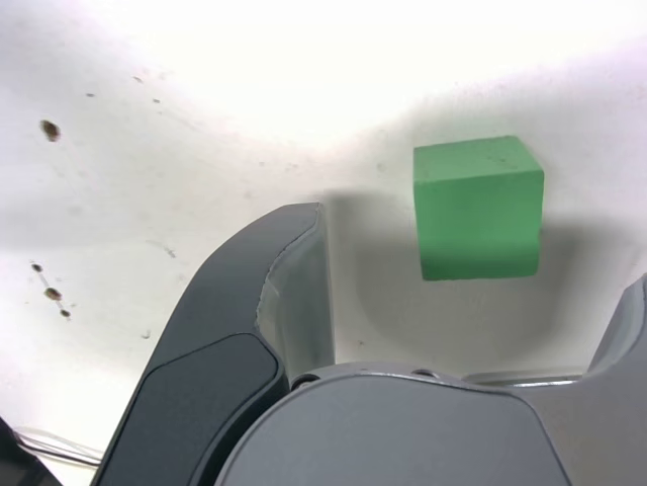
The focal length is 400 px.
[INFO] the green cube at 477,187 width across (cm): 4
